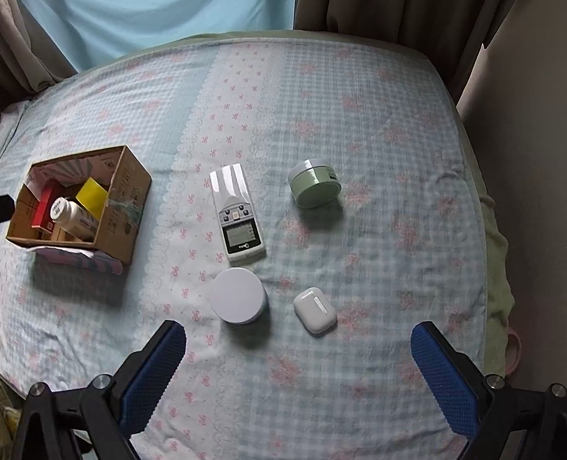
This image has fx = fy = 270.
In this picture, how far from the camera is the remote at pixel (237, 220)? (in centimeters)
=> 38.0 centimeters
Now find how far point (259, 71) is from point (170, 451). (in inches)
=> 28.9 inches
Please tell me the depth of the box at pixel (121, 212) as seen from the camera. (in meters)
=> 0.353 meters
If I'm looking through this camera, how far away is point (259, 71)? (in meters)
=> 0.521 meters
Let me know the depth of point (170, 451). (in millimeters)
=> 266 millimeters
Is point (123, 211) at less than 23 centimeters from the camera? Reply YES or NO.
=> NO
